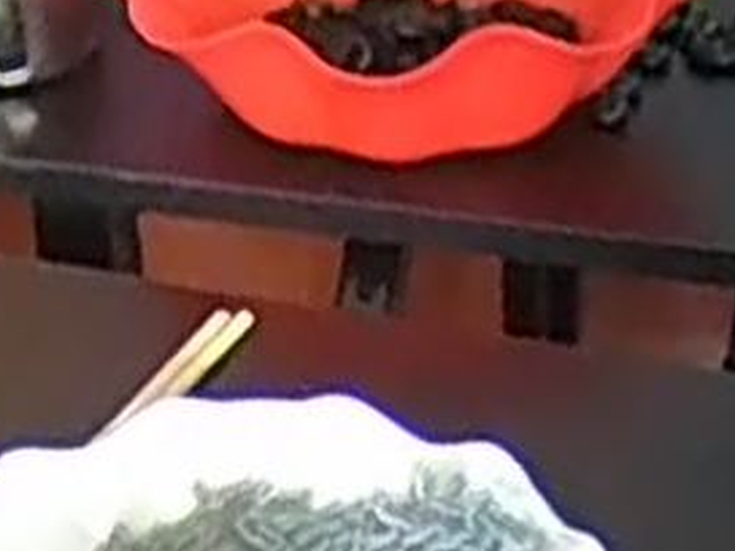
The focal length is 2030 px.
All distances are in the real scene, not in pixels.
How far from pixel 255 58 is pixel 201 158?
3.17 inches

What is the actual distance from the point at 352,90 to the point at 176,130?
121mm

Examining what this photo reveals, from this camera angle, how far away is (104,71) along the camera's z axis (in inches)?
31.71

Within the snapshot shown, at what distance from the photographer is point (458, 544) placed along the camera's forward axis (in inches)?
20.48

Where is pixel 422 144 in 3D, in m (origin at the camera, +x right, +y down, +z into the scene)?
(0.019, -0.045, 0.697)

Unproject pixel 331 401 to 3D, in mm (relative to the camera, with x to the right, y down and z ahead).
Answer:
(-10, 35, 563)

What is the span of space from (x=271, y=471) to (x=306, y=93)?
17.1cm

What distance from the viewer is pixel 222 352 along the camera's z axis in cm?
64.1

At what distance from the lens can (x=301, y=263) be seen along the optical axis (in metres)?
0.738

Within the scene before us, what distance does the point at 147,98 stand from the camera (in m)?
0.793

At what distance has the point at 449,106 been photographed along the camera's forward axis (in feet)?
2.219

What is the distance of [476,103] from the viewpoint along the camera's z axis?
26.56 inches

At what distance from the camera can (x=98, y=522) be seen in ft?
1.796

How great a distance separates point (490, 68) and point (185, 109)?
15.3 cm

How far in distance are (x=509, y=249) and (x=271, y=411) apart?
16.8cm

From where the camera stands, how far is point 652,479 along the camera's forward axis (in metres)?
0.563

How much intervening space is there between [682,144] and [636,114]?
0.028 m

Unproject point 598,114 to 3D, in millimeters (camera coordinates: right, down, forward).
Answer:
(87, -60, 767)
